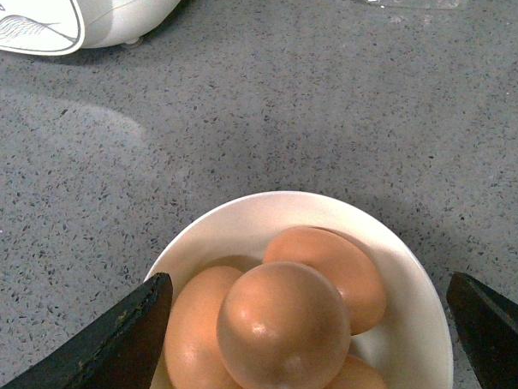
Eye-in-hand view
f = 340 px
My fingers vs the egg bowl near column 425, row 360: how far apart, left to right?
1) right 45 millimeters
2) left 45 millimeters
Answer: 1
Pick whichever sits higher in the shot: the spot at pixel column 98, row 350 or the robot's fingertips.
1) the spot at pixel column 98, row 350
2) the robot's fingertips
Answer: 2
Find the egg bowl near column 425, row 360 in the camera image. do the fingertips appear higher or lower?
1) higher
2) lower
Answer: 1
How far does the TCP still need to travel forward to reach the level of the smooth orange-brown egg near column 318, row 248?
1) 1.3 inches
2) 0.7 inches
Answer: 1
